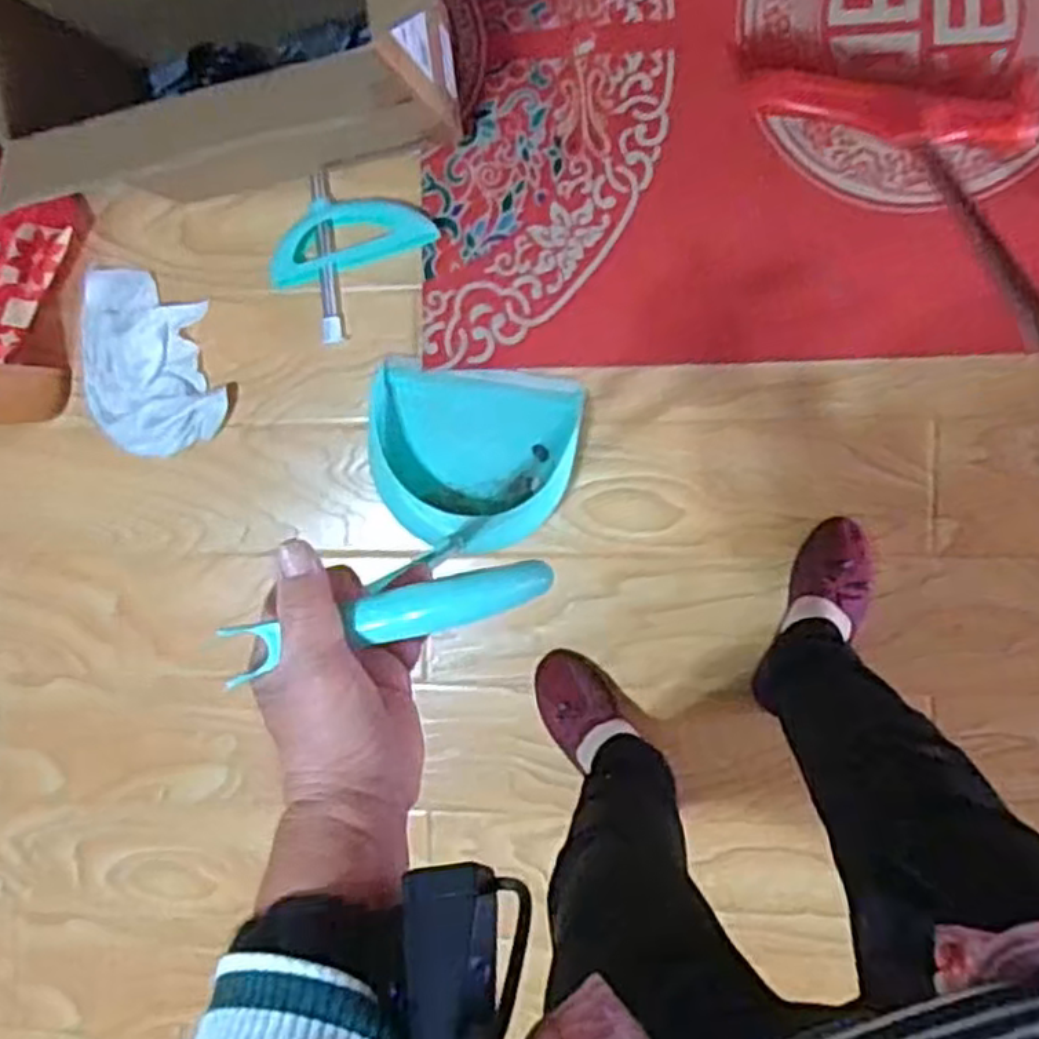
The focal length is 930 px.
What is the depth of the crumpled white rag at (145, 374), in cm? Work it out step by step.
Endpoints: (144, 270), (144, 458)
Real span ≈ 23.6 cm
Span in the image = 458 - 270 = 188 px
Distance = focal length · real span / span in the image = 930 · 23.6 / 188 = 116.7 cm
